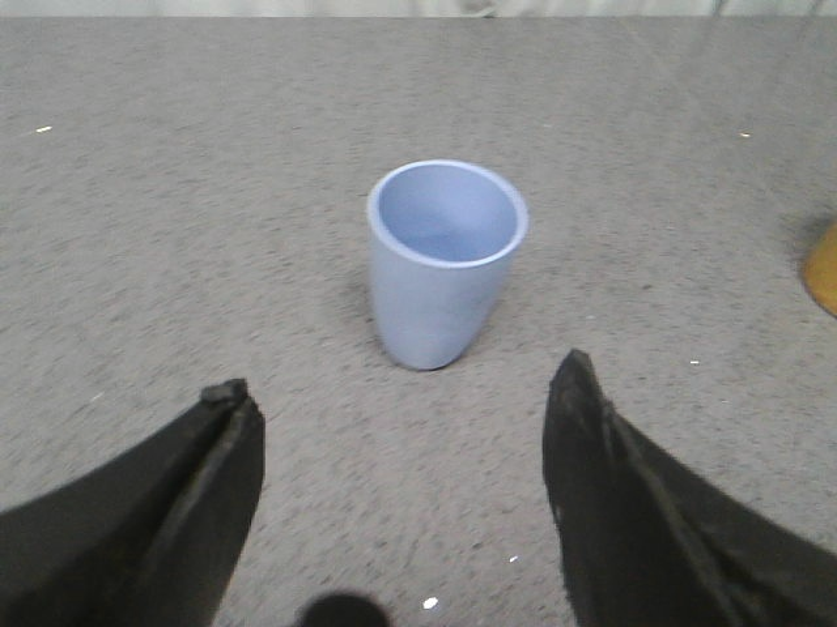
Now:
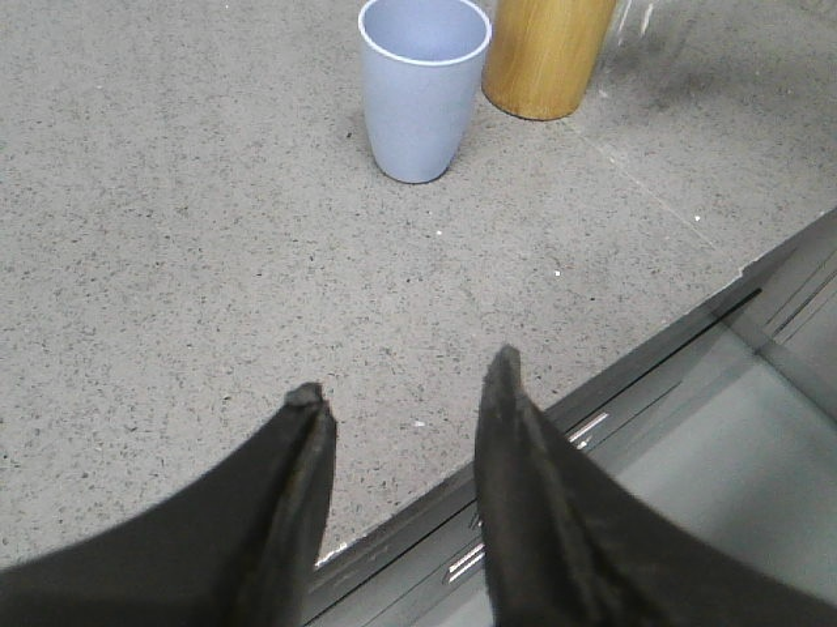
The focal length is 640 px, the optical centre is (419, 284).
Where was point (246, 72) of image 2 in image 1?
[552, 193]
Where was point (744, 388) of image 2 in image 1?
out of view
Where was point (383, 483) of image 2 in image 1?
out of view
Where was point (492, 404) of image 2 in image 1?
on the gripper
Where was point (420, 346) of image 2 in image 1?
hidden
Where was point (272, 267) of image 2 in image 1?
hidden
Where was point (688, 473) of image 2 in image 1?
out of view
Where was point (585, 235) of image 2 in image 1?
out of view
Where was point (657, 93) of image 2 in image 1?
out of view
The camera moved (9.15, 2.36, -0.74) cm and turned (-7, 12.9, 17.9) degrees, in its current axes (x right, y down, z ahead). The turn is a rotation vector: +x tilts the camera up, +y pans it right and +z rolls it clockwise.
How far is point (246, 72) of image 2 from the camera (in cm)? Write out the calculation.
Match in image 1: (552, 193)
Lens distortion: small
Without the rotation = (552, 193) rotated by (7, -12.9, -17.9) degrees = (363, 100)
Shift in x = 363 - 246 = 117 px
Pixels from centre = 363 - 419 = -56 px
Depth = (focal length · move right - pixels from centre · move ahead) / shift = (640 · 9.15 - (-56) · (-0.74)) / 117 = (5856 - 41.44) / 117 = 5814.56 / 117 = 49.7 cm
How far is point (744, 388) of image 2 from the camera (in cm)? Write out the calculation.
Match in image 1: out of view, so can't triangulate
Depth by eye ≈ 143.8 cm
